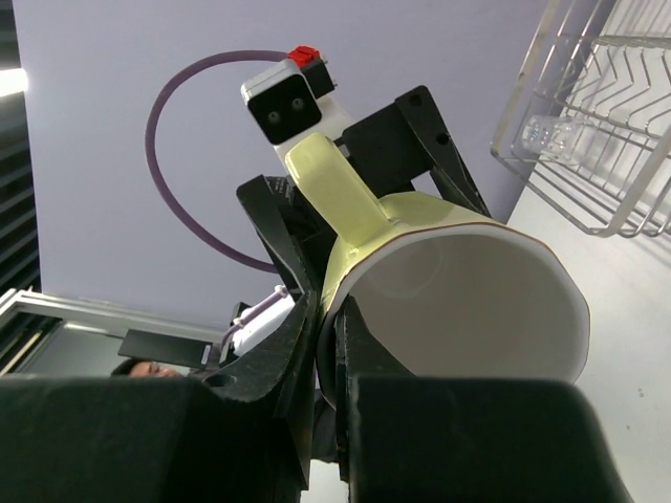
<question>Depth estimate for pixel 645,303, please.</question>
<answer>Roughly 44.1 centimetres from the viewpoint.</answer>
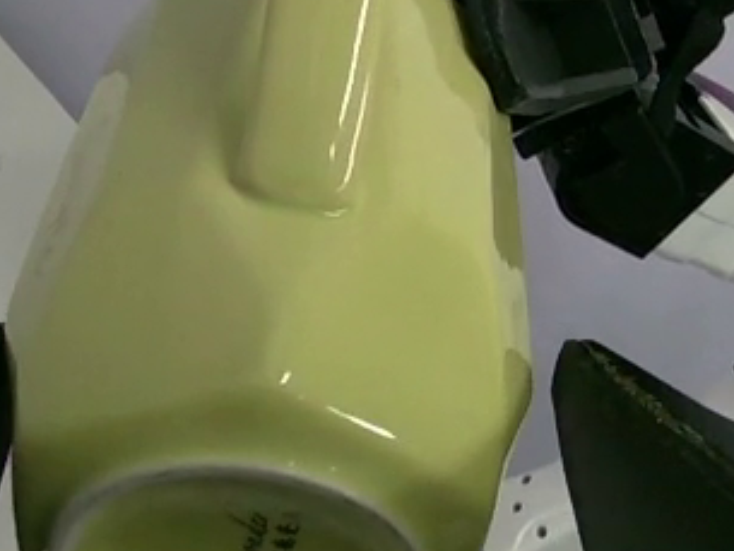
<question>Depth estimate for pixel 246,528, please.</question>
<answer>Roughly 11.4 centimetres from the viewpoint.</answer>
